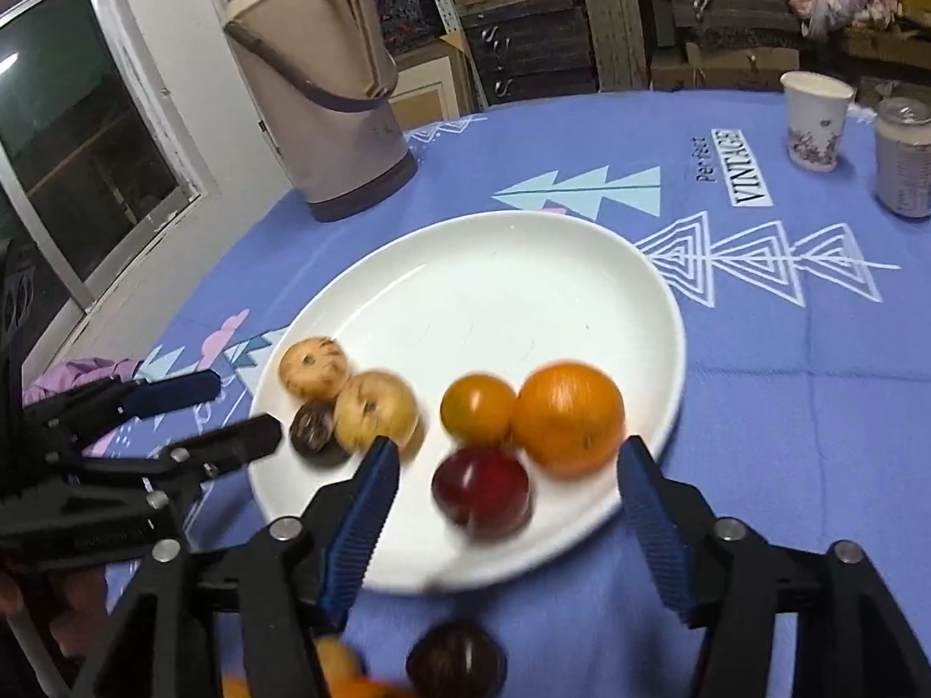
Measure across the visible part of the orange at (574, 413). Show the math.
Physical size ≈ 4.5 cm
Edge pixels: (530, 457), (610, 378)
Size in pixels = √((610 − 530)² + (457 − 378)²) = 112 px
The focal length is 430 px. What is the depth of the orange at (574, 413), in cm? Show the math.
Distance from the camera = focal length × physical size ÷ size in pixels = 430 × 4.5 ÷ 112 = 17.3 cm
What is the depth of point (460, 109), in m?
1.247
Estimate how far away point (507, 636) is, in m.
0.150
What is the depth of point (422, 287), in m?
0.312
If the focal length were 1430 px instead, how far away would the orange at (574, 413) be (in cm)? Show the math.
Distance from the camera = focal length × physical size ÷ size in pixels = 1430 × 4.5 ÷ 112 = 57.5 cm
